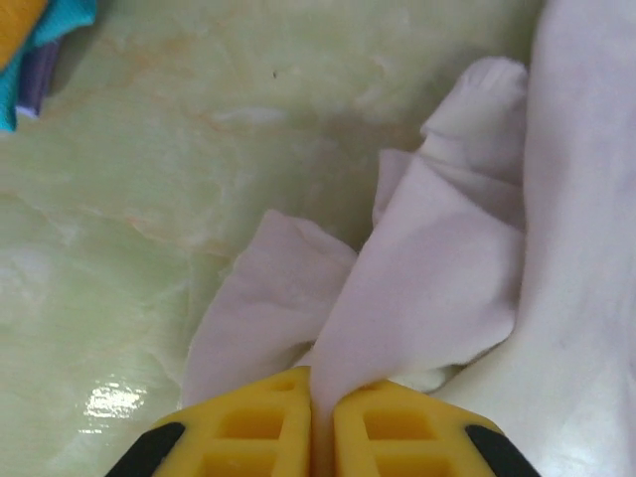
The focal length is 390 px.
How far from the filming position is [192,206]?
0.522 ft

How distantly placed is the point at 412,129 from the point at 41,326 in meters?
0.174

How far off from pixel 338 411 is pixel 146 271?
4.53 inches

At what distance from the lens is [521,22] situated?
7.42 inches

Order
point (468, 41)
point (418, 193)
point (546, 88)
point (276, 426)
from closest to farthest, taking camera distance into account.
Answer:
point (276, 426), point (418, 193), point (546, 88), point (468, 41)

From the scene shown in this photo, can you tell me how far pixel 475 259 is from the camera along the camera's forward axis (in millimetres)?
115

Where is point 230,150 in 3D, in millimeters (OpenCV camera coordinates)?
(-36, -36, 162)

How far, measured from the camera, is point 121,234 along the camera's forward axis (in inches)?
6.06

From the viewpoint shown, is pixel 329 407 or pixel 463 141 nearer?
pixel 329 407

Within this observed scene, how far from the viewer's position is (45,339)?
14.9 centimetres

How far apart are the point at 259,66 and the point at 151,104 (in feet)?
0.153

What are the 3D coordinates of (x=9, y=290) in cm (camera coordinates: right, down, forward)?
(-11.7, 2.0, 14.6)

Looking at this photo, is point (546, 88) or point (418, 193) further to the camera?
point (546, 88)

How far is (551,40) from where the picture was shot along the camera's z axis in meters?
0.168

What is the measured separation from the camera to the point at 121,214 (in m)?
0.154

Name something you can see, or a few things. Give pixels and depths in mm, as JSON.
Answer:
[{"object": "pale green worktop", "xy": [150, 199], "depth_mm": 156}, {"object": "off-white t-shirt", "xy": [437, 279], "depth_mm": 108}]

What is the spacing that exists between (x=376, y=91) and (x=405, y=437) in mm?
145

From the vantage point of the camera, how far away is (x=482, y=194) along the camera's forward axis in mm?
146
